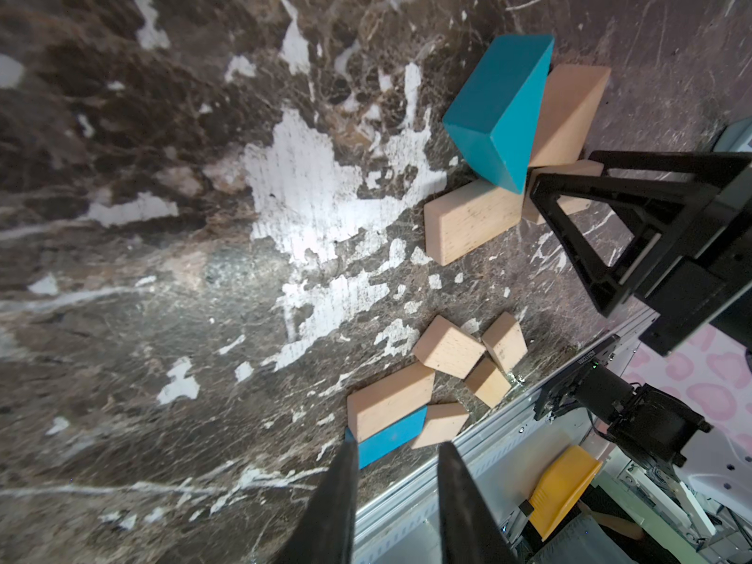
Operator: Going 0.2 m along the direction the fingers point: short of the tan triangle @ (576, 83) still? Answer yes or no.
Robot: no
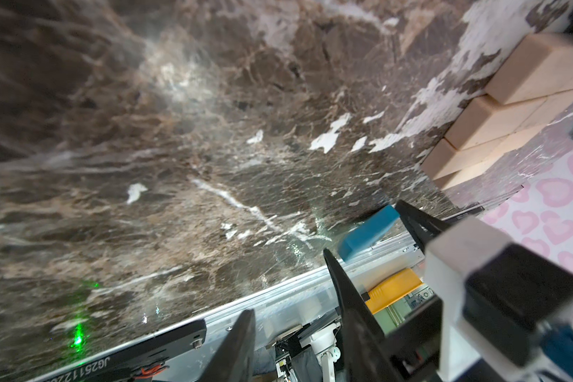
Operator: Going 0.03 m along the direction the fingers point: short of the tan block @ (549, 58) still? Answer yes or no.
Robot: yes
